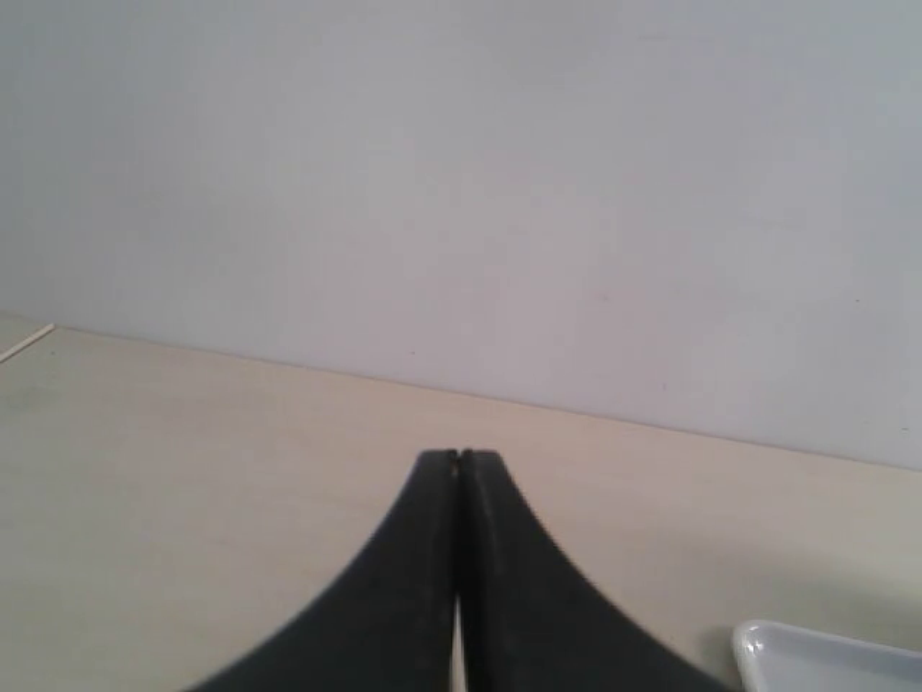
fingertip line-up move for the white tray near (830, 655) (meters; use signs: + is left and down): (-0.230, 0.283)
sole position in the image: not in this picture
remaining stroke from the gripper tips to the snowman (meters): can't see any snowman
